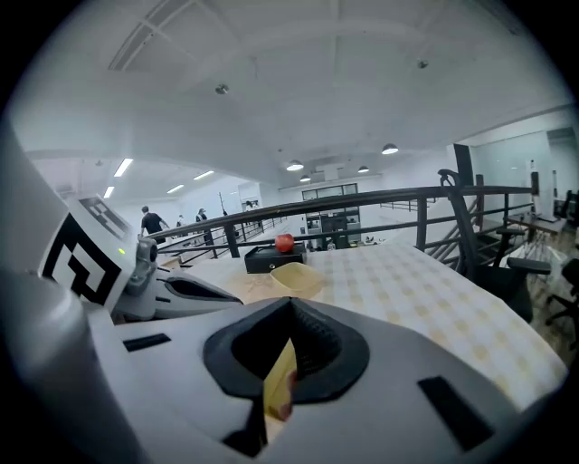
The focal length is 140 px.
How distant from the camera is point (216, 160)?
9.463 feet

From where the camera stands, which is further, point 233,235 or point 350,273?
point 233,235

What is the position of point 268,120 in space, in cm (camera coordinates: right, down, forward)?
(-59.8, -289.6, 298.7)

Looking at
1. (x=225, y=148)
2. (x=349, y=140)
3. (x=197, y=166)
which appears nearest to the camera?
(x=197, y=166)

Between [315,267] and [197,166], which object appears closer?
[315,267]

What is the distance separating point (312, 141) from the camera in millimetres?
4235

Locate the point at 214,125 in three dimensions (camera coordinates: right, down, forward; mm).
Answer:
(-1733, -2413, 2411)

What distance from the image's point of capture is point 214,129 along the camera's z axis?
245.8cm

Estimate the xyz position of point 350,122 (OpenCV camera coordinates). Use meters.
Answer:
(1.758, -3.220, 3.232)

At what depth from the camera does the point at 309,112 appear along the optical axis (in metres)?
2.861

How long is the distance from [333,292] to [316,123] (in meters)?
4.457

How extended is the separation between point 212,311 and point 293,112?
4.092 metres

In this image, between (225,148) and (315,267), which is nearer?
(315,267)

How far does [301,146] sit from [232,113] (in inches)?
106.25

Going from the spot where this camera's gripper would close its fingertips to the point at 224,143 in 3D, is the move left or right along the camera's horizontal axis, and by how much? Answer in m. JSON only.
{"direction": "left", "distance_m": 1.655}

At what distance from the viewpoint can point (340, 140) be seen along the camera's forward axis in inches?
165.79

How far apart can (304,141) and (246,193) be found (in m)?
3.043

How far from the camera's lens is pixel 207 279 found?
53.7cm

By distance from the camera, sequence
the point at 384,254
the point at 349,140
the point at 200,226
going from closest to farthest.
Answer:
the point at 384,254
the point at 200,226
the point at 349,140

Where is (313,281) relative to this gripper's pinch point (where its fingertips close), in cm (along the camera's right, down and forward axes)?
(7.6, 10.1, 29.9)

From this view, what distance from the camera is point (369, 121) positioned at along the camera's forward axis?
3090 mm

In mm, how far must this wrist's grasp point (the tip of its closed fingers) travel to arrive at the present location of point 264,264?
439

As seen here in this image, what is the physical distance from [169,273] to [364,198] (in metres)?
0.897

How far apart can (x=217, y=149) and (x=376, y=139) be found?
5.188m

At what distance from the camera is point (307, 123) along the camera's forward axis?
10.786 ft

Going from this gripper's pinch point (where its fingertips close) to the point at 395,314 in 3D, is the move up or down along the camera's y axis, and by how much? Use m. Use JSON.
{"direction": "down", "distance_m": 0.124}

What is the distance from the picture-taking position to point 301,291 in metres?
0.337
